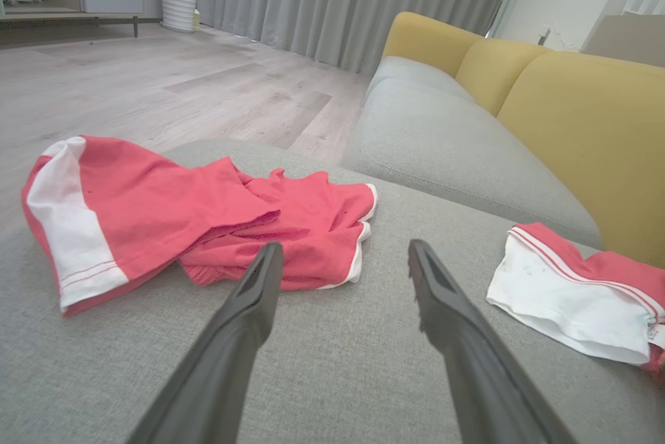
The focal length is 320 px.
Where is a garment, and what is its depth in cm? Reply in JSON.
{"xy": [631, 312], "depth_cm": 26.6}
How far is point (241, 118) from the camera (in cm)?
150.1
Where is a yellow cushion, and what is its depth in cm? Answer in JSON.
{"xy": [643, 132], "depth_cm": 68.0}
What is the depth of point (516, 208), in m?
0.615
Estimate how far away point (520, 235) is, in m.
0.352
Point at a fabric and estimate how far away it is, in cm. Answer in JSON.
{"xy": [127, 211], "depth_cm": 21.5}
